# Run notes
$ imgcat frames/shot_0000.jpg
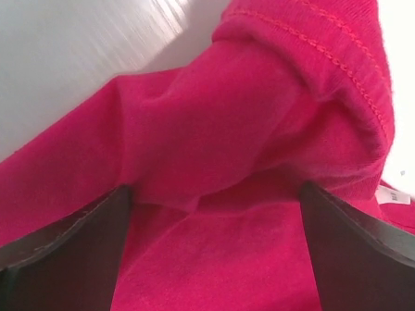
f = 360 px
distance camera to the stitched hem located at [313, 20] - 11 centimeters
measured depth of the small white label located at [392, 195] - 19 centimeters
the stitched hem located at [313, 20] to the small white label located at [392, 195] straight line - 12 centimeters
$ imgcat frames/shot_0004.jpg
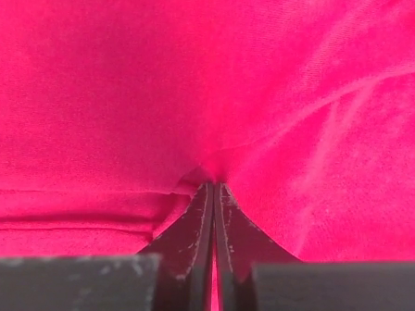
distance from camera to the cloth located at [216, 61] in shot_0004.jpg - 13 centimeters
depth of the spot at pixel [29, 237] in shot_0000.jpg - 9 centimeters
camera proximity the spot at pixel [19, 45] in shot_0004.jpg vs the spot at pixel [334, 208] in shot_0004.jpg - The spot at pixel [19, 45] in shot_0004.jpg
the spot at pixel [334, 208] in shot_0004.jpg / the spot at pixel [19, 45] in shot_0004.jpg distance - 14 centimeters
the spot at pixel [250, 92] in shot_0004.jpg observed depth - 14 centimeters
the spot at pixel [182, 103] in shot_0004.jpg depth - 14 centimeters
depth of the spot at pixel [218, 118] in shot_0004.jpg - 14 centimeters
